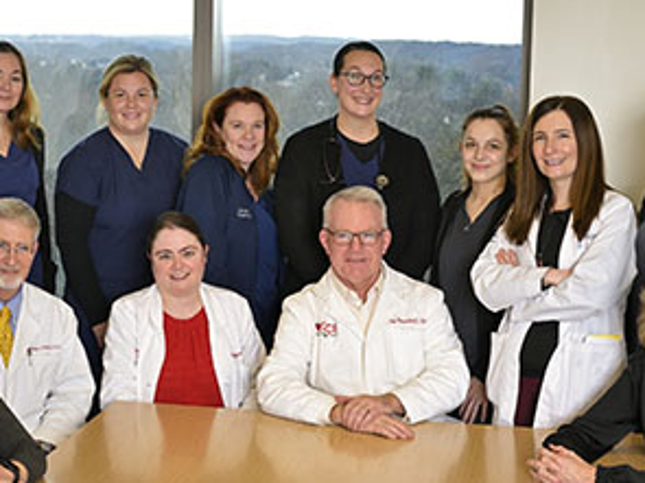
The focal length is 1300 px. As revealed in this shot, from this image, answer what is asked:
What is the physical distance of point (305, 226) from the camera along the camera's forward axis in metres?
4.34

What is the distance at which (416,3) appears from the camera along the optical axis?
536 cm

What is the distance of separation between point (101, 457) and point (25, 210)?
1.04 metres

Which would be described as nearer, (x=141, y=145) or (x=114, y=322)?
(x=114, y=322)

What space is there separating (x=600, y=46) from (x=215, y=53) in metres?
1.56

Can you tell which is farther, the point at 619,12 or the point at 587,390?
the point at 619,12

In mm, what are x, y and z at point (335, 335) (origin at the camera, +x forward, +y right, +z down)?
(3730, 38, 271)

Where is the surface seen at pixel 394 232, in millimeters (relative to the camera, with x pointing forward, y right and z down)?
(4362, 242, -29)

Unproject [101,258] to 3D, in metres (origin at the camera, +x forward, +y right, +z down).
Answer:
(4.48, -0.76, 0.06)

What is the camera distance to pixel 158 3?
18.1 ft

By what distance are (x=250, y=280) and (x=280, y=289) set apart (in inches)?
6.6

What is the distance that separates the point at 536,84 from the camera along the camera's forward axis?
499cm

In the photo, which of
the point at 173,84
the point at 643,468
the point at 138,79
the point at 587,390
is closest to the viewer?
the point at 643,468

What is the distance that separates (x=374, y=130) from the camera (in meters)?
4.43

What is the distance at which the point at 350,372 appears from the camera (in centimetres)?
372

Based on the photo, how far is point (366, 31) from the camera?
541 cm

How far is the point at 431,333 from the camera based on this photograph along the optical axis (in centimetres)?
374

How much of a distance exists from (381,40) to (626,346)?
1.96 metres

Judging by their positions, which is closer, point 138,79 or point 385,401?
point 385,401

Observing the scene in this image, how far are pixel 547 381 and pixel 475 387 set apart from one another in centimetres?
36

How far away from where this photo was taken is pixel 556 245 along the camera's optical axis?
12.4 feet

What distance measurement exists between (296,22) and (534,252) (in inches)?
79.7

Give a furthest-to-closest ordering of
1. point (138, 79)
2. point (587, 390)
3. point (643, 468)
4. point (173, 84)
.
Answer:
point (173, 84) → point (138, 79) → point (587, 390) → point (643, 468)
